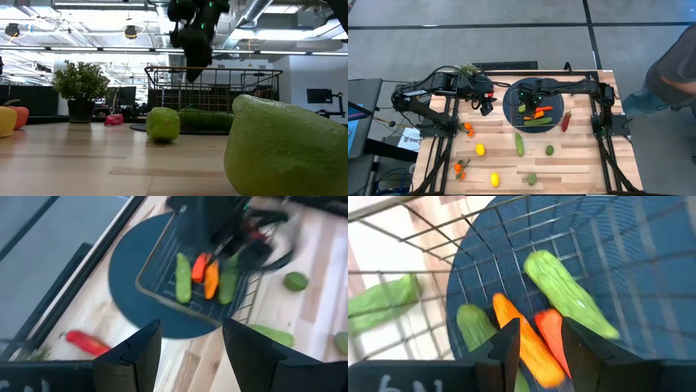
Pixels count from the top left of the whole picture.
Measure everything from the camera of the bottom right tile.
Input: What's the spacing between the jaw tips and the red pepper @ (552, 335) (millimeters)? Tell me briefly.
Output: The separation between the fingertips and the red pepper @ (552, 335) measures 97 millimeters.
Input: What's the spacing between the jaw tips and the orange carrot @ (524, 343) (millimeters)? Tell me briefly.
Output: The separation between the fingertips and the orange carrot @ (524, 343) measures 102 millimeters.
